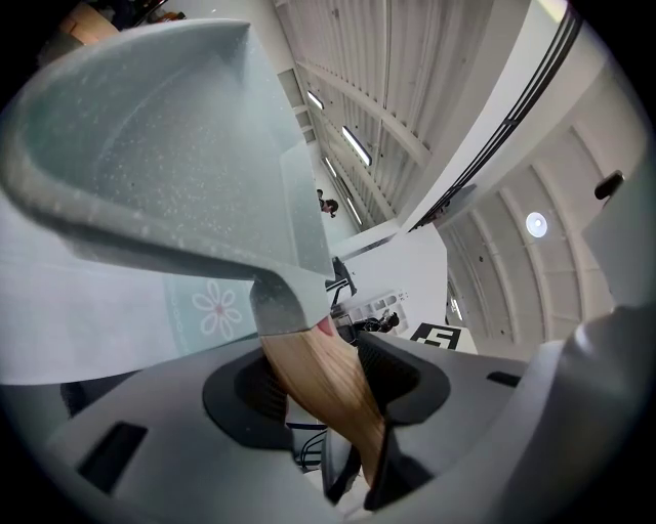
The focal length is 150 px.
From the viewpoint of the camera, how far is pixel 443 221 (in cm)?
457.1

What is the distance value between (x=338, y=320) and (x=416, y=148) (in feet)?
9.919

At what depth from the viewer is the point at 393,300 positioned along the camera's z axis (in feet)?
10.832

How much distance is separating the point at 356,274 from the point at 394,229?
1.360 meters

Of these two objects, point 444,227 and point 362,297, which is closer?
point 362,297

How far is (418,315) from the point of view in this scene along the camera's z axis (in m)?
3.242

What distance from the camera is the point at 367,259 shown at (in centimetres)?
365.5

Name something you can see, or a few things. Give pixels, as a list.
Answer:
- wooden handle [309,353]

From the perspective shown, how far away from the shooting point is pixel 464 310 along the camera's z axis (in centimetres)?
586.0

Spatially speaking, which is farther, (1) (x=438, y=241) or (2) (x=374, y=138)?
(1) (x=438, y=241)

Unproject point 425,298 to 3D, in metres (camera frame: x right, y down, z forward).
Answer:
(2.371, 0.947, 3.295)

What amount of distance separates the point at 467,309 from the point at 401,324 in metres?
5.722

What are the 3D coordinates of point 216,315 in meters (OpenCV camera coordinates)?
(-0.283, 0.146, 0.334)

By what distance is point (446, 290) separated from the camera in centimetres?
329.8

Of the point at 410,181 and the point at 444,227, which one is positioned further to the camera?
the point at 444,227

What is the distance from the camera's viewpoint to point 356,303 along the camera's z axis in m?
3.454

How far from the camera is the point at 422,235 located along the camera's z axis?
3575mm

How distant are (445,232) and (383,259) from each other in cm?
466.0
